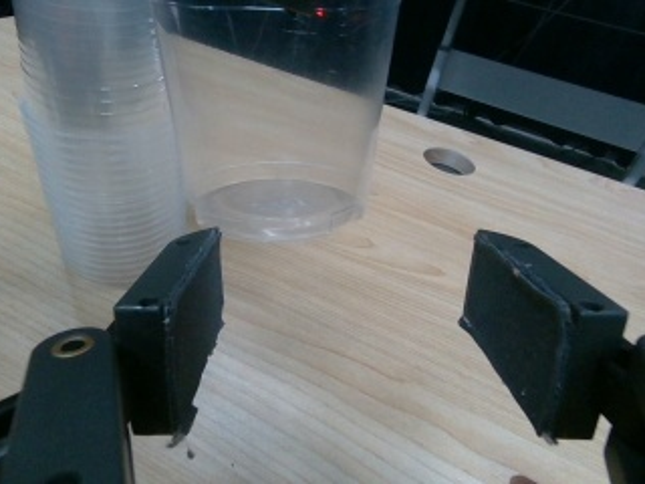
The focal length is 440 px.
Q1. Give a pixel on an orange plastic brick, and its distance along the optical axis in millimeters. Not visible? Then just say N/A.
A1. N/A

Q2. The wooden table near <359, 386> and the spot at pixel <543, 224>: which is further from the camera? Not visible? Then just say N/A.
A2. The spot at pixel <543, 224>.

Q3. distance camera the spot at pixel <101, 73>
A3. 168 mm.

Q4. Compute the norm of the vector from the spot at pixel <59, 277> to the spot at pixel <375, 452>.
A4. 187 mm.

